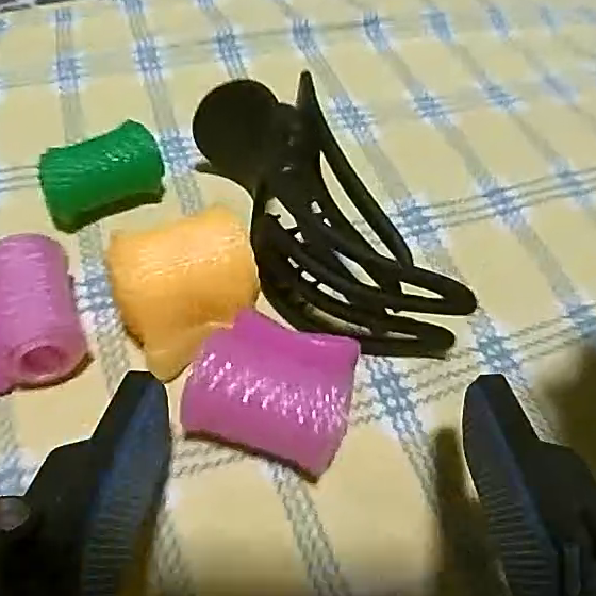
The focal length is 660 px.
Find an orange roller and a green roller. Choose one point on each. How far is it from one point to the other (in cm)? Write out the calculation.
Orange roller: pixel (181, 284), depth ≈ 13.6 cm
Green roller: pixel (101, 175), depth ≈ 16.5 cm
Offset in the image plane ≈ 3.7 cm
Depth offset = 16.5 - 13.6 = 2.9 cm
Straight-line distance = sqrt(offset in the image plane^2 + depth offset^2) = sqrt(3.7^2 + 2.9^2) = 4.7 cm
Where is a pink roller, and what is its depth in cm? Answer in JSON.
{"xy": [25, 316], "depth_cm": 13.0}
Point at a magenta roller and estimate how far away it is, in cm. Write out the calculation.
Location: (269, 391)
Edges: (194, 360), (350, 417)
Span in pixels = sqrt((350 - 194)^2 + (417 - 360)^2) = 166 px
Actual span ≈ 3.2 cm
Distance from the camera = focal length * actual span / span in pixels = 660 * 3.2 / 166 = 12.7 cm
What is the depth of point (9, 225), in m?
0.166
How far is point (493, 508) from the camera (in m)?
0.096
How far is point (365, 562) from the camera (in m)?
0.118
